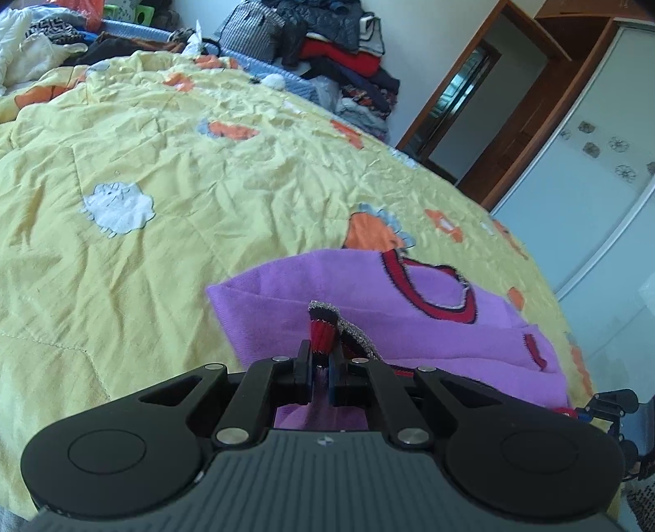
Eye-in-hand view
1. Find the small purple sweater. Give the pixel, then the depth in centimeters.
(x=368, y=312), 26.6 cm
2. Give the pixel coordinates of the yellow bedspread.
(x=163, y=171)
3. Which of these is closer to the viewer: the wooden doorway at (x=464, y=105) or point (x=493, y=198)? Tell me briefly.
Weighing the wooden doorway at (x=464, y=105) against point (x=493, y=198) for camera distance, the nearer is point (x=493, y=198).
4. I'd like to know the distance between point (x=311, y=131) and point (x=150, y=287). Give it in centimeters. Tell me briefly.
Straight-line distance, point (x=311, y=131) to point (x=150, y=287): 49.2 cm.
